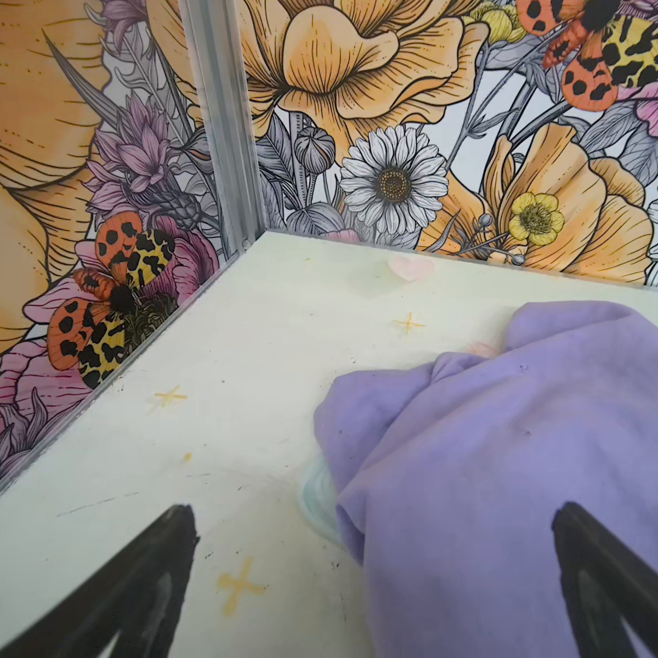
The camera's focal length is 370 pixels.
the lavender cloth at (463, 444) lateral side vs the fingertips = right
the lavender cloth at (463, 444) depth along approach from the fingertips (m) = 0.068
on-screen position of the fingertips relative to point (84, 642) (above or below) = above
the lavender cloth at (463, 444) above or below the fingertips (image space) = above
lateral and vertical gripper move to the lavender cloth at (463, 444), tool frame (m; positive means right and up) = 0.043, -0.040
